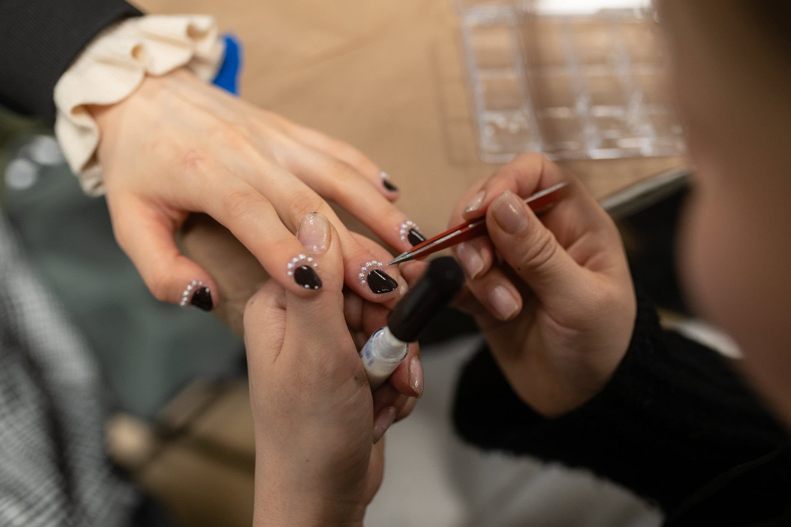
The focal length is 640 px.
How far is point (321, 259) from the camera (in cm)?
32.2
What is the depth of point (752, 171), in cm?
21.6
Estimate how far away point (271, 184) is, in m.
0.384
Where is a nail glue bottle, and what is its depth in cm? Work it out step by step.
Position in the image: (410, 319)
Edges: (368, 381), (455, 261)
Size in pixels = √((455 − 368)² + (381 − 261)²) = 148 px
Actual size ≈ 6.5 cm
Distance from the camera = focal length × actual size / size in pixels = 640 × 6.5 / 148 = 28.1 cm
